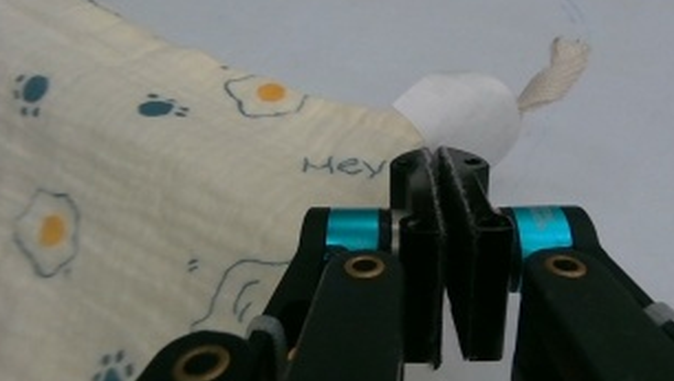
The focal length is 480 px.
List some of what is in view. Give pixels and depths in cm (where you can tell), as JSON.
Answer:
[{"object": "cloth", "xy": [139, 183], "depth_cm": 15.7}, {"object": "white label", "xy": [465, 113]}]

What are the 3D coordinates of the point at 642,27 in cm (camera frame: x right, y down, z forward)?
(14.2, -7.6, 20.6)

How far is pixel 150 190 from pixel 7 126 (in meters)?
0.073

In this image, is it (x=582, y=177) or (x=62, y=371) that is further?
(x=582, y=177)

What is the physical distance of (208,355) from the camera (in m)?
0.060

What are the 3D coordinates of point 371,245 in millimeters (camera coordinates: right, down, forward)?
(6, 9, 82)

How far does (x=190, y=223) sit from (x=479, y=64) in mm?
138

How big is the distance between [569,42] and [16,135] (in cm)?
22.5

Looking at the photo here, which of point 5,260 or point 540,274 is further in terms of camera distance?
point 5,260

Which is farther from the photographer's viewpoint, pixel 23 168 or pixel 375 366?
pixel 23 168

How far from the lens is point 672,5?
21.2 cm

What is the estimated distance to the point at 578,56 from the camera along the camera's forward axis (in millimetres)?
199

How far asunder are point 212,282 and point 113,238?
0.131 ft

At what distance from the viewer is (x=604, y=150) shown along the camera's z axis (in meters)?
0.171

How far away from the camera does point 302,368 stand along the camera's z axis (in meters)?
0.053

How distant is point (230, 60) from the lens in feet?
0.748

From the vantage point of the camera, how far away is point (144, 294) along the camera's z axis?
139mm

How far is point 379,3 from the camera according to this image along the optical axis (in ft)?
0.786
